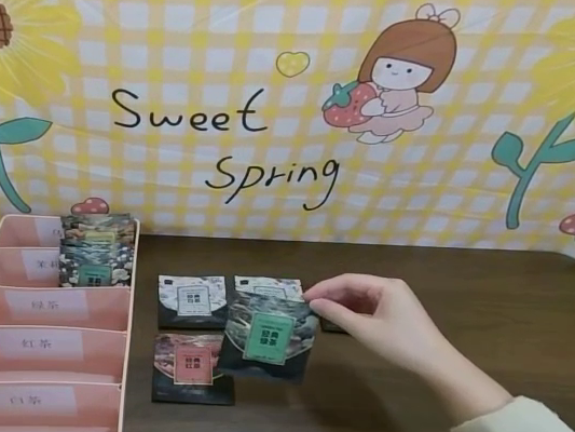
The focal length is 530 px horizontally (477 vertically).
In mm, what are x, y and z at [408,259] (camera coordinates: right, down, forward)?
(162, 68, 785)

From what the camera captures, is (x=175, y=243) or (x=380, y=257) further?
(x=380, y=257)

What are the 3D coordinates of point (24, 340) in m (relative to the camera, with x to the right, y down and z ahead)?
(-0.235, 0.125, 0.435)

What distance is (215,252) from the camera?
0.69 m

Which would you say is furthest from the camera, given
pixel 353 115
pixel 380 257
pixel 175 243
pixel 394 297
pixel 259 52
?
pixel 380 257

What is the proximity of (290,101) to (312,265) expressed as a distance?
254 millimetres

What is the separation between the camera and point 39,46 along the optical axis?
0.47 m

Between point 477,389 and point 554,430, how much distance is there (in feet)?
0.16

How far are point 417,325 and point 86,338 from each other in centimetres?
27.6

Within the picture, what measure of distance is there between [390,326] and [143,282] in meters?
0.30

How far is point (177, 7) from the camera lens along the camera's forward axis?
0.46m

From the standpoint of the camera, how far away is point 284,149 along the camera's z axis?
0.60 m

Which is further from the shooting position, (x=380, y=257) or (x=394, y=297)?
(x=380, y=257)

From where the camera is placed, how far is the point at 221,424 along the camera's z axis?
0.47 m

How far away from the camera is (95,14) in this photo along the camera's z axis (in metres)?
0.45

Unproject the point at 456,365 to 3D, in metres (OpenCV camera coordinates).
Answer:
(0.120, 0.122, 0.420)

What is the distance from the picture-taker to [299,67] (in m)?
0.52

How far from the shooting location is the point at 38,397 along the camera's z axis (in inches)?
15.52

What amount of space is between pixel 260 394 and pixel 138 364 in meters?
0.12

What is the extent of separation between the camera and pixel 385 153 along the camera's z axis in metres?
0.65

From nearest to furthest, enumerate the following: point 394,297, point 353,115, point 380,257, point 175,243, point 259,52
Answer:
point 394,297, point 259,52, point 353,115, point 175,243, point 380,257

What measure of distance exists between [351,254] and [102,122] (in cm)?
40.3

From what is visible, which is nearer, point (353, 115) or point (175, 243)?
point (353, 115)
